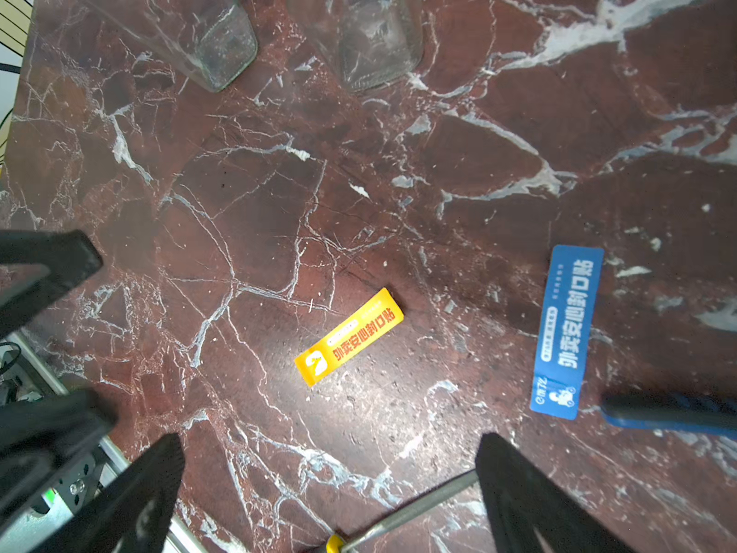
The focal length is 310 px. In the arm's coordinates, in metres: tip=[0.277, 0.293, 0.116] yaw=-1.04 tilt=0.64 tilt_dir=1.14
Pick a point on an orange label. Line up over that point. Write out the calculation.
Orange label: at (377, 317)
Where the gripper would land: (395, 369)
Offset right in the picture ≈ -0.011 m
Offset up in the picture ≈ 0.029 m
Picture right, in the arm's axes = (cos(yaw), sin(yaw)) = (cos(-1.04), sin(-1.04)) = (0.506, -0.862)
Picture up, in the arm's axes = (-sin(yaw), cos(yaw)) = (0.862, 0.506)
Move = offset right × picture right + offset up × picture up = -0.011 × (0.506, -0.862) + 0.029 × (0.862, 0.506) = (0.019, 0.024) m
Goal = tip + move = (0.277, 0.293) + (0.019, 0.024) = (0.296, 0.317) m
Distance to move = √(0.019² + 0.024²) = 0.031 m
Lined up before the move (within 0.02 m)? 0.031 ≥ 0.02, so no
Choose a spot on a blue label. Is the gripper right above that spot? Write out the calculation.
Blue label: at (576, 263)
Where the gripper would land: (395, 369)
Offset right in the picture ≈ 0.090 m
Offset up in the picture ≈ 0.058 m
Picture right, in the arm's axes = (cos(yaw), sin(yaw)) = (cos(-1.04), sin(-1.04)) = (0.506, -0.862)
Picture up, in the arm's axes = (-sin(yaw), cos(yaw)) = (0.862, 0.506)
Move = offset right × picture right + offset up × picture up = 0.090 × (0.506, -0.862) + 0.058 × (0.862, 0.506) = (0.096, -0.048) m
Goal = tip + move = (0.277, 0.293) + (0.096, -0.048) = (0.373, 0.245) m
Distance to move = √(0.096² + (-0.048)²) = 0.107 m
Lined up (within 0.02 m)? 0.107 ≥ 0.02, so no
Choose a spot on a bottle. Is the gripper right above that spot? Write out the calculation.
Bottle: at (364, 35)
Where the gripper would land: (395, 369)
Offset right in the picture ≈ -0.018 m
Offset up in the picture ≈ 0.197 m
Picture right, in the arm's axes = (cos(yaw), sin(yaw)) = (cos(-1.04), sin(-1.04)) = (0.506, -0.862)
Picture up, in the arm's axes = (-sin(yaw), cos(yaw)) = (0.862, 0.506)
Move = offset right × picture right + offset up × picture up = -0.018 × (0.506, -0.862) + 0.197 × (0.862, 0.506) = (0.161, 0.115) m
Goal = tip + move = (0.277, 0.293) + (0.161, 0.115) = (0.438, 0.408) m
Distance to move = √(0.161² + 0.115²) = 0.198 m
Lined up (within 0.02 m)? 0.198 ≥ 0.02, so no
